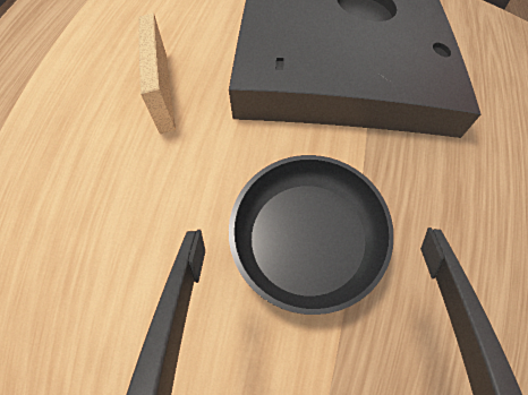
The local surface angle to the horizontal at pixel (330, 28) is 0 degrees.
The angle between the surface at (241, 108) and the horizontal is 90 degrees.
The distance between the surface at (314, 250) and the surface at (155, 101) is 0.120 meters.
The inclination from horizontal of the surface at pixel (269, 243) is 0 degrees.
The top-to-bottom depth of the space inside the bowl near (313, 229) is 0.017 meters.
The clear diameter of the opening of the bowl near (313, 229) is 0.077 meters.
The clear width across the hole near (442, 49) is 0.015 meters.
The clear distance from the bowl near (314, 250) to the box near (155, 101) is 0.067 meters.
